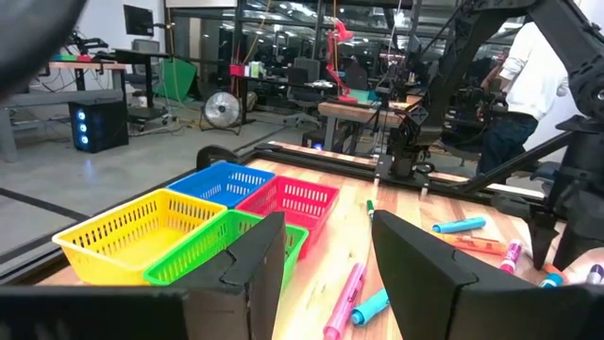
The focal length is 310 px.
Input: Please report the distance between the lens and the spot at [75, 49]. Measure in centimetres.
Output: 312.6
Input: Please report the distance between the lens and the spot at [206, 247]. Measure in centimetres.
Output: 35.3
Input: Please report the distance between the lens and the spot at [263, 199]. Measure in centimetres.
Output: 48.4
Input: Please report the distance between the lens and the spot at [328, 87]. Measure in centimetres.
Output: 343.0
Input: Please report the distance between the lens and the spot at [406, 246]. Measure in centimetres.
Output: 8.0
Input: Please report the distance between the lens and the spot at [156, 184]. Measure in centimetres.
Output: 255.0
